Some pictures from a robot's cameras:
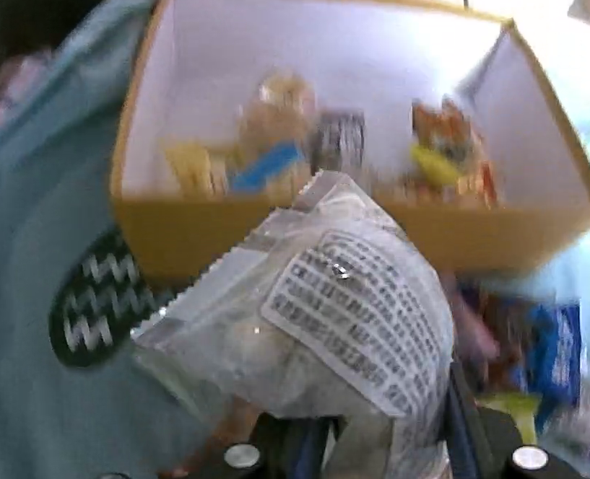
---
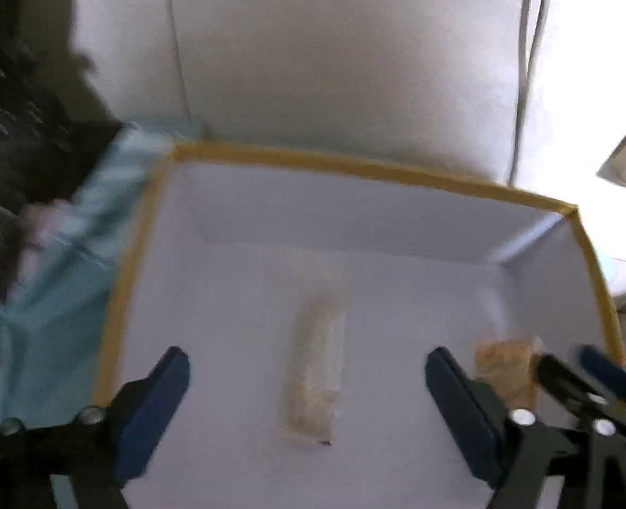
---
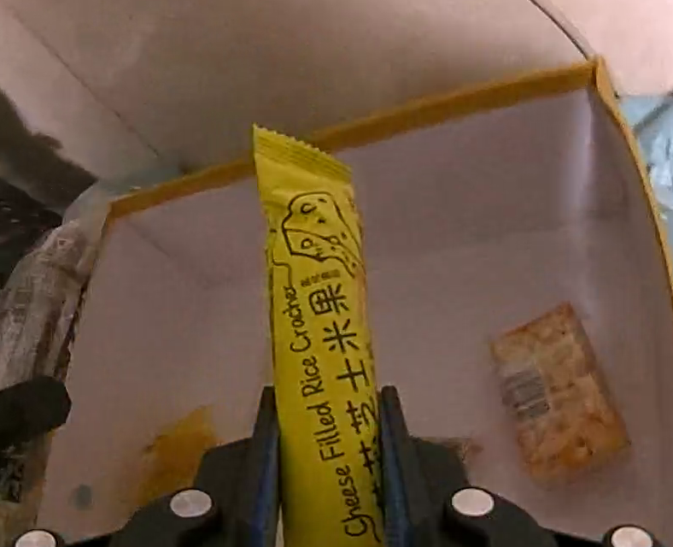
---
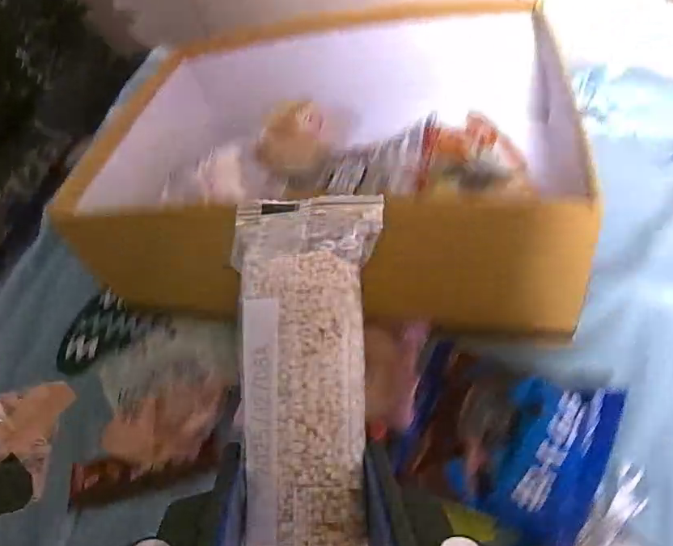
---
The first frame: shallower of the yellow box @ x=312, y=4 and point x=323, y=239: point x=323, y=239
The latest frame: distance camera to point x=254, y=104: 46.6 centimetres
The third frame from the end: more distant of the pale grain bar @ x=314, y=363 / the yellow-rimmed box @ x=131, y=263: the pale grain bar
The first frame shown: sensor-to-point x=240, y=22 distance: 37.2 centimetres
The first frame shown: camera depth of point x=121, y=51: 36.2 centimetres
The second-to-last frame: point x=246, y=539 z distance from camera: 7.2 centimetres
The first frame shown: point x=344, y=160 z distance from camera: 36.3 centimetres
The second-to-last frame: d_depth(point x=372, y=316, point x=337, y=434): 22.8 centimetres
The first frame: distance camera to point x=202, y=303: 9.1 centimetres
